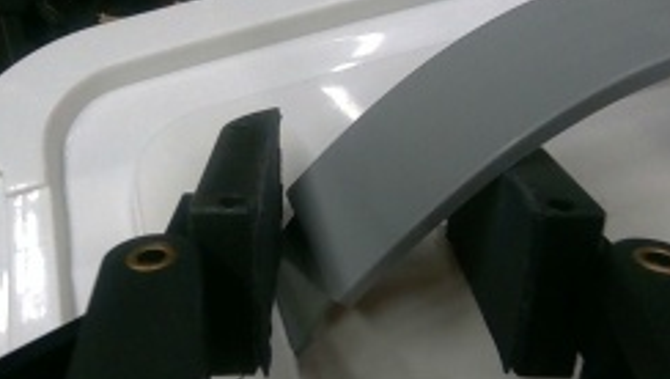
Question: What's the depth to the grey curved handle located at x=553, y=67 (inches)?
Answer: 3.2 in

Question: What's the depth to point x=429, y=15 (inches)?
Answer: 6.4 in

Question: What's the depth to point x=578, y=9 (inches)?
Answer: 3.4 in

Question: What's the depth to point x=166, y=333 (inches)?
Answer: 2.2 in

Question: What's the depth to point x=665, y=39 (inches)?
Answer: 3.1 in

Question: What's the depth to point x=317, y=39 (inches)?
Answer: 6.2 in

